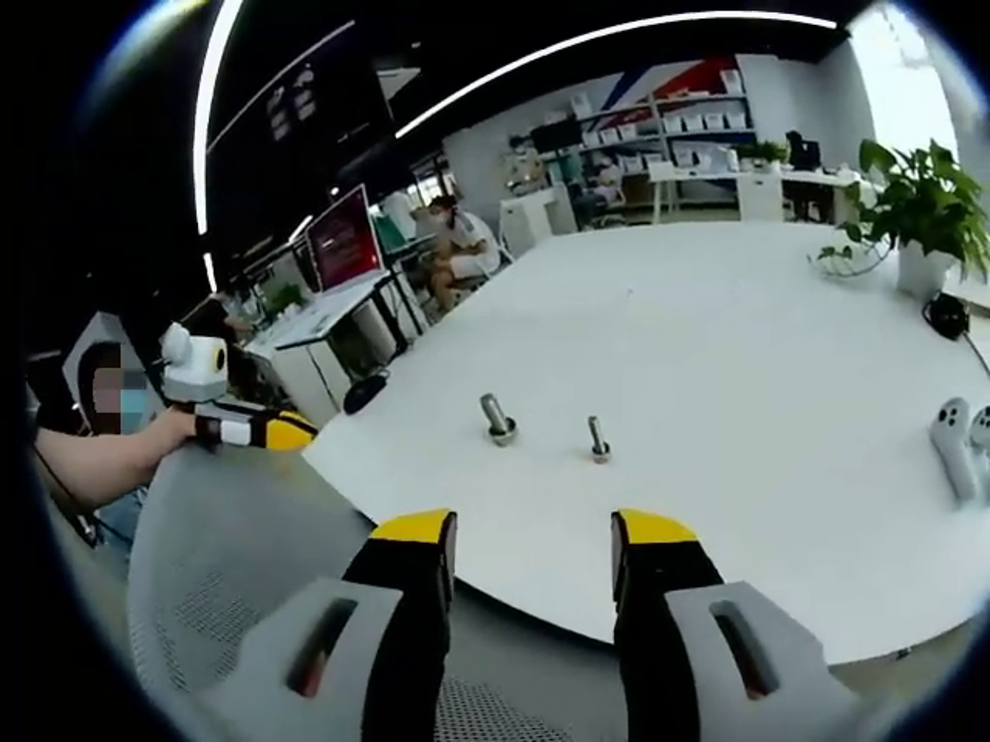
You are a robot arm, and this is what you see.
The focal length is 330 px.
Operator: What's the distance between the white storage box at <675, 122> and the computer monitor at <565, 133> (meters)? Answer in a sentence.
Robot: In the real scene, the white storage box at <675, 122> and the computer monitor at <565, 133> are separated by 2.481 m, point to point.
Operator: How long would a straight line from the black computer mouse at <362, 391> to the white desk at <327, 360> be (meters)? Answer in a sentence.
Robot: In the real scene, the black computer mouse at <362, 391> and the white desk at <327, 360> are separated by 1.729 m, point to point.
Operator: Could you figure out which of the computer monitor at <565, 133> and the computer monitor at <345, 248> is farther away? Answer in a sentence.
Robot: Of the pair the computer monitor at <565, 133> and the computer monitor at <345, 248>, the one farther out is the computer monitor at <565, 133>.
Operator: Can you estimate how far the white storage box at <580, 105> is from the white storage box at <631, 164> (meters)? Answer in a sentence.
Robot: The white storage box at <631, 164> and the white storage box at <580, 105> sit about 1.598 m from each other.
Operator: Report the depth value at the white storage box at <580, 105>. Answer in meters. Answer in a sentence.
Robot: The depth of the white storage box at <580, 105> is 4.760 m.
